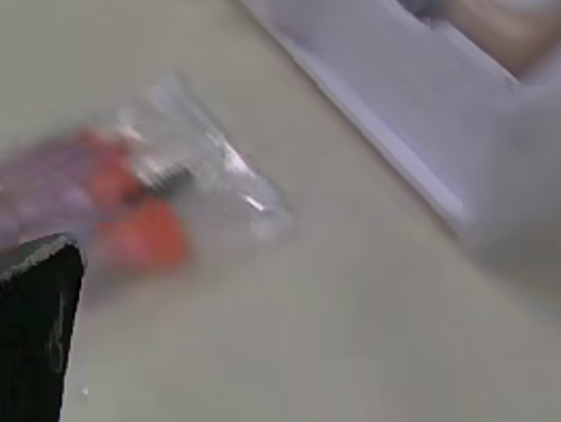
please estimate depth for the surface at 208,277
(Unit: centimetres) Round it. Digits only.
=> 27
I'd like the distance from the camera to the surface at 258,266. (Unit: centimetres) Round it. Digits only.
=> 27
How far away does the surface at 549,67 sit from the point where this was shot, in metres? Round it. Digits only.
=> 0.22
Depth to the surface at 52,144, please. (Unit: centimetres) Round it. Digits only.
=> 30
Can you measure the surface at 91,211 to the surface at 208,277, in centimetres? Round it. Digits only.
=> 5
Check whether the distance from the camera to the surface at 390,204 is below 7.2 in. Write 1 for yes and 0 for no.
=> 0
